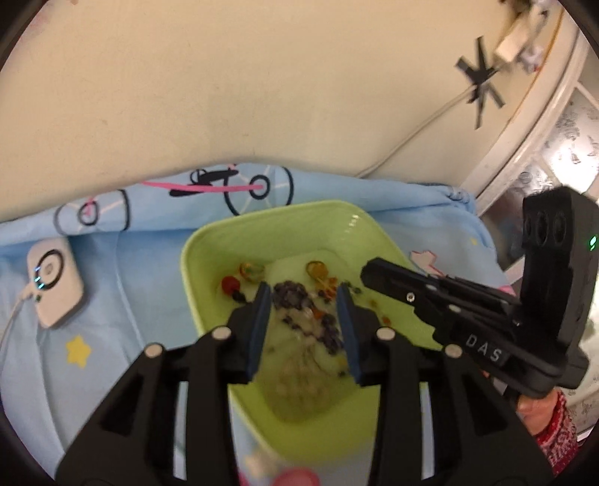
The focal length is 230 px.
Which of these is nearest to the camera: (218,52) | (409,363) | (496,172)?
(409,363)

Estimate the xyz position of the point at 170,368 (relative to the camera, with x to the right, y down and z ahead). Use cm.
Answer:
(-4.8, 4.7, 6.4)

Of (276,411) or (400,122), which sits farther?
(400,122)

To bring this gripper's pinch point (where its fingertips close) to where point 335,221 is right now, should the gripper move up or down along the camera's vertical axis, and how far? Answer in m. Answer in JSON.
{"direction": "up", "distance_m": 0.050}

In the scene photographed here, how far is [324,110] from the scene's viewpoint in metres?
0.195

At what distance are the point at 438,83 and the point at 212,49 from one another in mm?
253

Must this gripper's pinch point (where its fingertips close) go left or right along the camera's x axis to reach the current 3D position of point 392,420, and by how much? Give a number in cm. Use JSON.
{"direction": "right", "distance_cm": 2.3}

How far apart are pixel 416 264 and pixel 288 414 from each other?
0.235 m

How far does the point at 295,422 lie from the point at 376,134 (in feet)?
0.969

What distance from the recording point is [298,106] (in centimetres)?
18.2

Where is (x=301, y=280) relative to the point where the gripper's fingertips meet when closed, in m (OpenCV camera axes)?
(0.000, 0.004, 0.073)

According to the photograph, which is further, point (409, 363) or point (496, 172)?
point (496, 172)

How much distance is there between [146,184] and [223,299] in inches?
4.46

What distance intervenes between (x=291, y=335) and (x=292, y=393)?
4.7 cm

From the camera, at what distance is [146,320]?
0.137 meters

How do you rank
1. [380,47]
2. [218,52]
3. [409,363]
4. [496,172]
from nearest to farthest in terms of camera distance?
[409,363], [218,52], [380,47], [496,172]

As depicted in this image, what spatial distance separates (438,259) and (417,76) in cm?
25.1

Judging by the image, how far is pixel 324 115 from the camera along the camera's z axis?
200 mm

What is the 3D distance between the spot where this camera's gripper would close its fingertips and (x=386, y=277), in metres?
0.057

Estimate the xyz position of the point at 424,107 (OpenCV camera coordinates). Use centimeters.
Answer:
(15.5, -16.5, 22.9)

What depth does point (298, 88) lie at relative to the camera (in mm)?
166

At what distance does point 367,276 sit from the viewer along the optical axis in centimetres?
15.2

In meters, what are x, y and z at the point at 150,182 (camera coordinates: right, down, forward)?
(-0.125, -0.045, 0.157)

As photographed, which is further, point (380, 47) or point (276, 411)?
point (380, 47)

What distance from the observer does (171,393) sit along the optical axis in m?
0.058

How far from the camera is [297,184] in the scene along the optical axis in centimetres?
22.4

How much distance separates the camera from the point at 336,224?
0.218 meters
